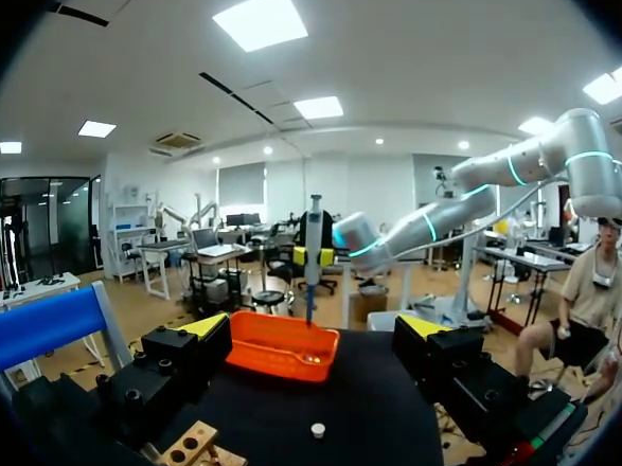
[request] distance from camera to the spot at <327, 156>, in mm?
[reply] about 5221 mm
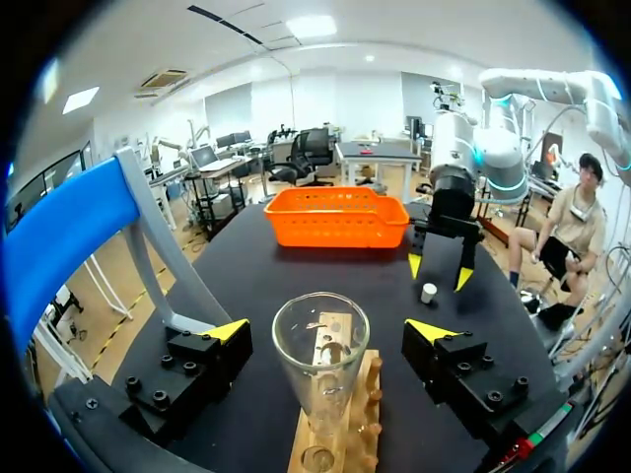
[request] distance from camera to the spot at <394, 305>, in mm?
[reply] about 300 mm
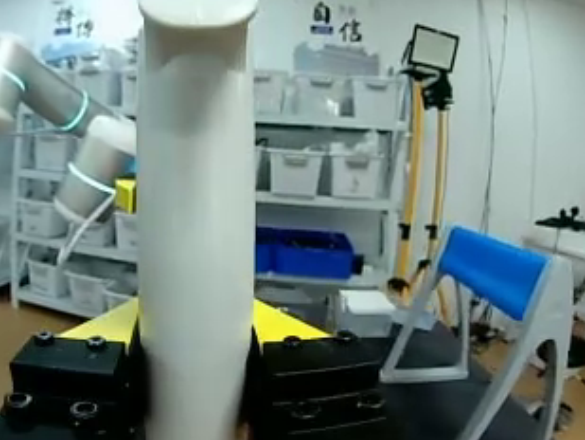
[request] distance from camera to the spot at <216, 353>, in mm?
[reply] about 100 mm
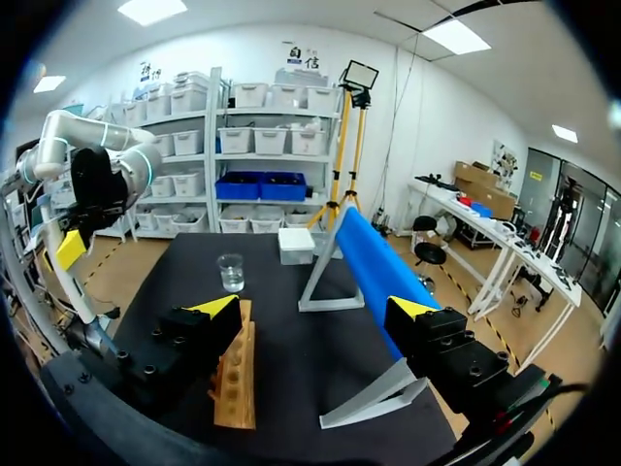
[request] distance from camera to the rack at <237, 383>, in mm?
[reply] about 210 mm
